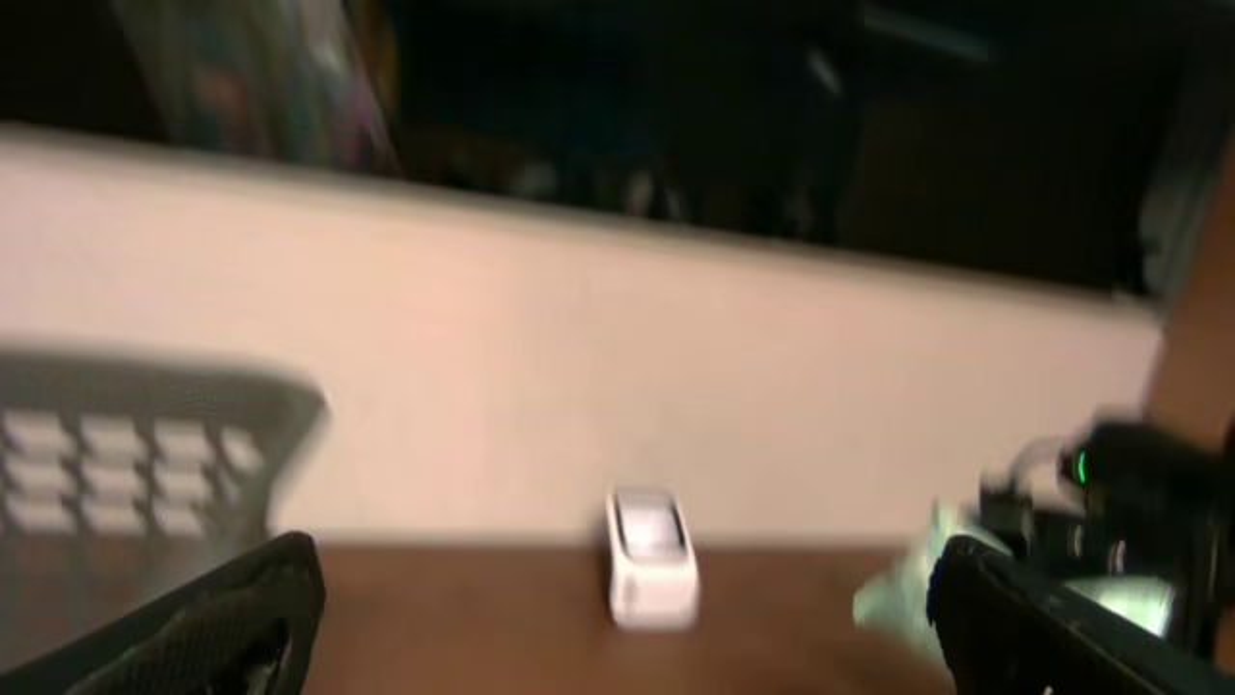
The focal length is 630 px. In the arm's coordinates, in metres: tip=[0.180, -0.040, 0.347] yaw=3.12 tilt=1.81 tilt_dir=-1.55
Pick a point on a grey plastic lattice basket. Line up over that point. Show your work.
Grey plastic lattice basket: pixel (136, 423)
Spot straight below the gripper: below the picture
Gap right in the picture ~ -0.270 m
Gap up in the picture ~ 0.261 m
Picture right, in the arm's axes = (cos(yaw), sin(yaw)) = (cos(3.12), sin(3.12)) = (-1.000, 0.022)
Picture up, in the arm's axes = (-sin(yaw), cos(yaw)) = (-0.022, -1.000)
Move = gap right * picture right + gap up * picture up = -0.270 * (-1.000, 0.022) + 0.261 * (-0.022, -1.000) = (0.264, -0.267) m
Goal = tip + move = (0.180, -0.040) + (0.264, -0.267) = (0.444, -0.307) m
Distance to move = sqrt(0.264**2 + (-0.267)**2) = 0.375 m
Lined up before the move (within 0.02 m)? 0.375 >= 0.02, so no
